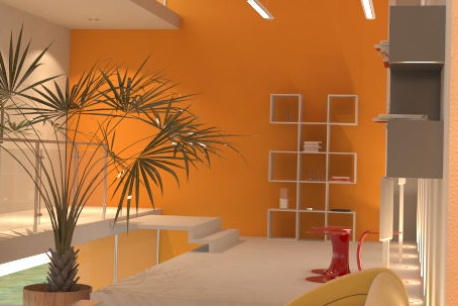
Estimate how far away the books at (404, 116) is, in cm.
433.7
